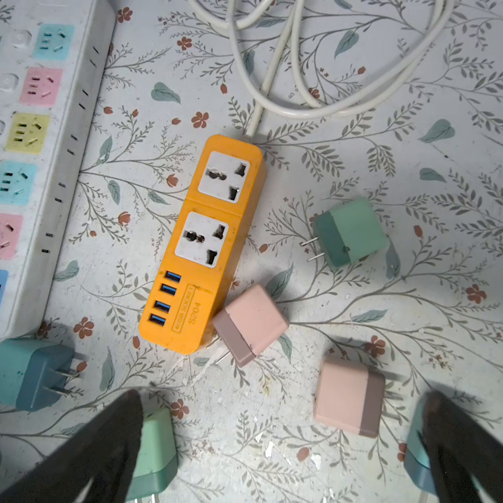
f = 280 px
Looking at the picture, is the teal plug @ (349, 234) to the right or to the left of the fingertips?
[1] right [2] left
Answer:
1
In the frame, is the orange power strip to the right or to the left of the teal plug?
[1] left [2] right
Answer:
1
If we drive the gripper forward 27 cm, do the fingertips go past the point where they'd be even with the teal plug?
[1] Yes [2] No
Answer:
1
